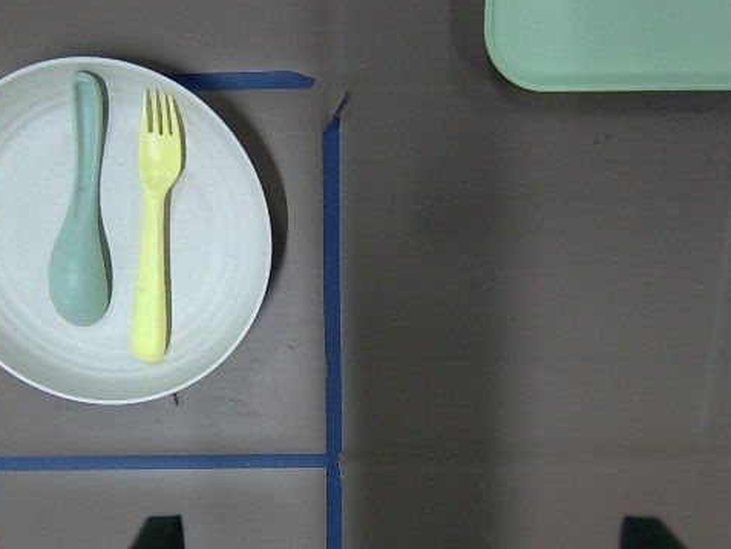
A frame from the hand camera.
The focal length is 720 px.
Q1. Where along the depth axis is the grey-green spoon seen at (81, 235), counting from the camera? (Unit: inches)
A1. Around 16.7 in

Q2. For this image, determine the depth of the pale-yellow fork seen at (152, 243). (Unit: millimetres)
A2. Around 427 mm

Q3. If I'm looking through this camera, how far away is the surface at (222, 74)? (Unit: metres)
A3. Around 0.419 m

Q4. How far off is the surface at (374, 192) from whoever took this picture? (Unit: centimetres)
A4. Around 43.5 cm

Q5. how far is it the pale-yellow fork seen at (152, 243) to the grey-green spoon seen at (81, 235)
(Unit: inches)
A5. Around 1.7 in

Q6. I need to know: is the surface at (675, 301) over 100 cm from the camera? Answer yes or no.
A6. No

